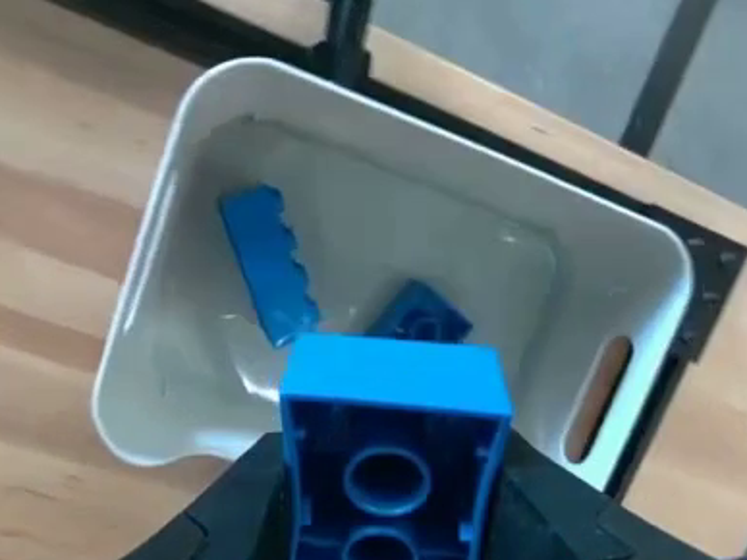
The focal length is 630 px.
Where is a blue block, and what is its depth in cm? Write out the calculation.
Position in the image: (257, 232)
Endpoints: (244, 274), (292, 258)
Span in pixels = √((292 - 244)² + (274 - 258)²) = 51 px
Physical span ≈ 2.0 cm
Depth = focal length · physical span / span in pixels = 630 · 2.0 / 51 = 24.7 cm
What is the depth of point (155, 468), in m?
0.300
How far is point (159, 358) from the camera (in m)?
0.288
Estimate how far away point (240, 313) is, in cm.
29.0
